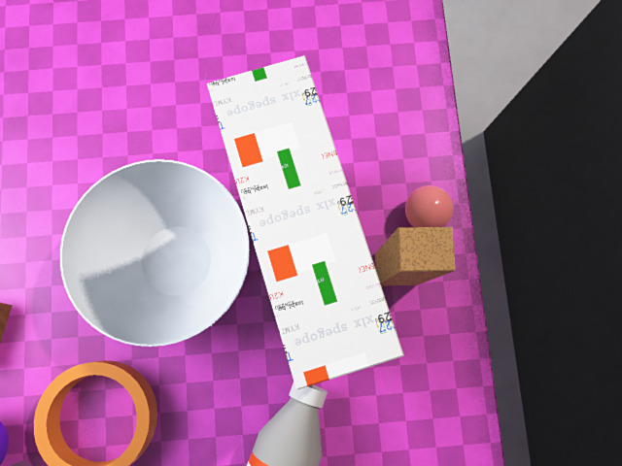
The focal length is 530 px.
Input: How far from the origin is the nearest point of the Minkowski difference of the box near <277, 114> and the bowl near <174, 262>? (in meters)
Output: 0.010
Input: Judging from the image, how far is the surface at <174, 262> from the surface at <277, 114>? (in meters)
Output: 0.255
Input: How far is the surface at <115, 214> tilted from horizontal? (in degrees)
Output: 57
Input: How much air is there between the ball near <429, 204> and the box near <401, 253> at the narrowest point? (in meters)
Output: 0.017
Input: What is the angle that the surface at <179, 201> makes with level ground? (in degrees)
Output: 48
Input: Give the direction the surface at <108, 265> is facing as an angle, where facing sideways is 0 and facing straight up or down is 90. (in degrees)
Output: 39
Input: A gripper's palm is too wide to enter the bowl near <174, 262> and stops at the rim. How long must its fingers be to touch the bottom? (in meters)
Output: 0.070
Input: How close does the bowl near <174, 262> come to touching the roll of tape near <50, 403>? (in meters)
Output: 0.039
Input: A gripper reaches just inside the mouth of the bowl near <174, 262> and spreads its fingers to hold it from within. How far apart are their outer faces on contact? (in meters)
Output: 0.148
